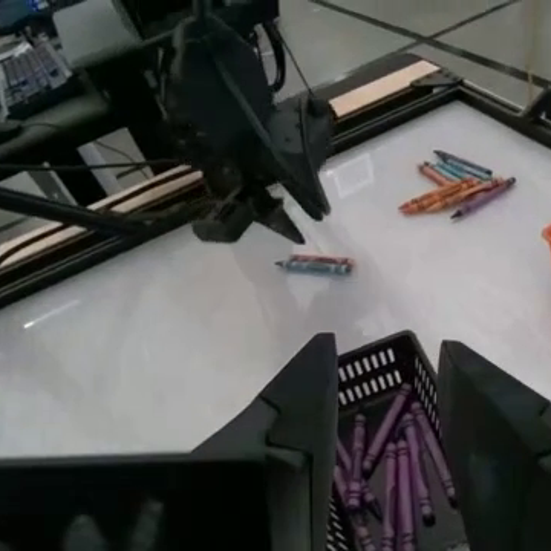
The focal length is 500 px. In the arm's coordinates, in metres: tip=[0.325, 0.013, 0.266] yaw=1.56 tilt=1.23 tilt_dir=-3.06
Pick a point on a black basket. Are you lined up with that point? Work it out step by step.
Black basket: at (375, 421)
Spot straight below the gripper: below the picture
Offset right in the picture: about -0.052 m
Offset up in the picture: about 0.154 m
Picture right, in the arm's axes = (cos(yaw), sin(yaw)) = (cos(1.56), sin(1.56)) = (0.011, 1.000)
Picture up, in the arm's axes = (-sin(yaw), cos(yaw)) = (-1.000, 0.011)
Move = offset right * picture right + offset up * picture up = -0.052 * (0.011, 1.000) + 0.154 * (-1.000, 0.011) = (-0.155, -0.050) m
Target = tip + move = (0.325, 0.013) + (-0.155, -0.050) = (0.170, -0.037) m
Length of the move = sqrt((-0.155)^2 + (-0.050)^2) = 0.163 m
Lined up (within 0.02 m)? 0.163 >= 0.02, so no
